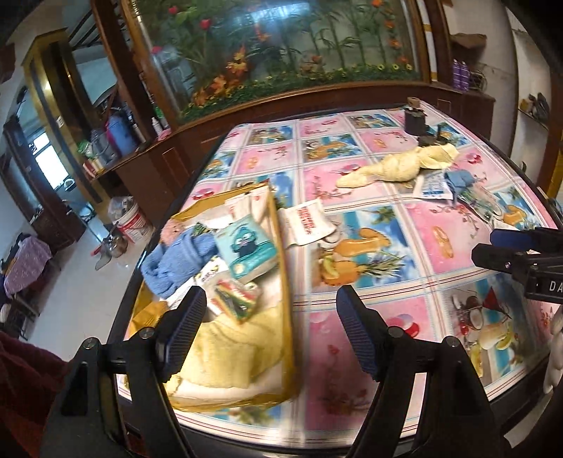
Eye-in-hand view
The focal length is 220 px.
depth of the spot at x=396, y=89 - 1.000 meters
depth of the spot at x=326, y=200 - 0.333 meters
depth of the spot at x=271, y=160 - 0.482 meters
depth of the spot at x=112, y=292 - 1.466 meters
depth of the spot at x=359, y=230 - 0.273 meters
